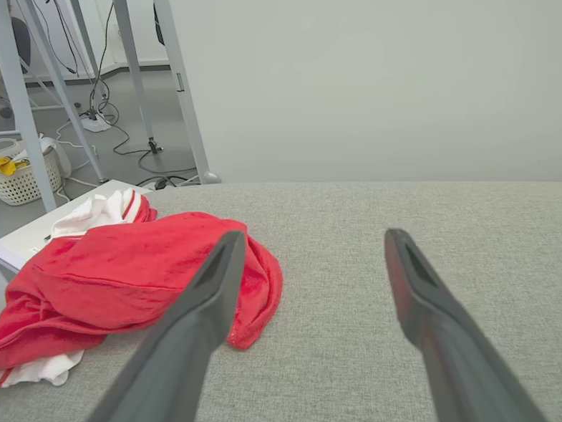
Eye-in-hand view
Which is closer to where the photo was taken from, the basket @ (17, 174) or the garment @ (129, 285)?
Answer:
The garment is closest.
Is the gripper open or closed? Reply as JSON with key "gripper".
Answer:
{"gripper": "open"}
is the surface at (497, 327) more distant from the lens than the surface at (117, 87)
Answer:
no
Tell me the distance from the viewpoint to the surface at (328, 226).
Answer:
I'd say 13.7 inches.
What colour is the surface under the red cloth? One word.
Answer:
Grey
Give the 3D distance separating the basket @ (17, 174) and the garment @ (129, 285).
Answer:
roughly 43.5 inches
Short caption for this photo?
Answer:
Gripper near a crumpled red garment
